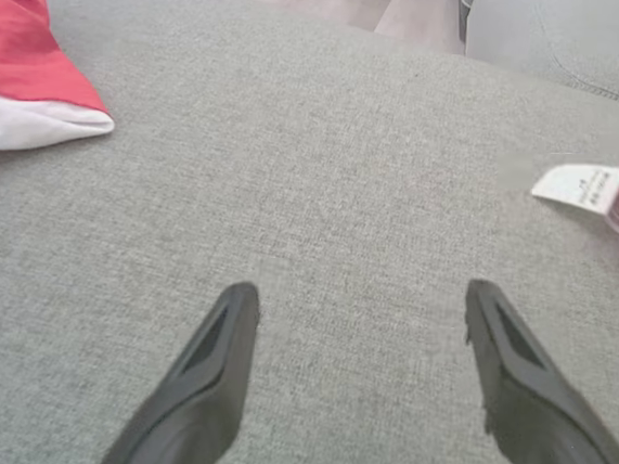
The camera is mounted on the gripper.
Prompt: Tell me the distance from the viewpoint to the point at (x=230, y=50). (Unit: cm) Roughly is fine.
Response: 31 centimeters

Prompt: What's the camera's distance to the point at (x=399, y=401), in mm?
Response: 149 millimeters

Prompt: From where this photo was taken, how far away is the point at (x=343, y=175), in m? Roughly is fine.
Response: 0.23 meters

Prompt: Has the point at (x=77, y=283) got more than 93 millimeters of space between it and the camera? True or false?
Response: true

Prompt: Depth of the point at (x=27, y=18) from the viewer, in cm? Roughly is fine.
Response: 25 centimeters

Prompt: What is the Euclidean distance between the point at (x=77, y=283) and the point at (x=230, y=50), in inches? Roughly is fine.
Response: 8 inches

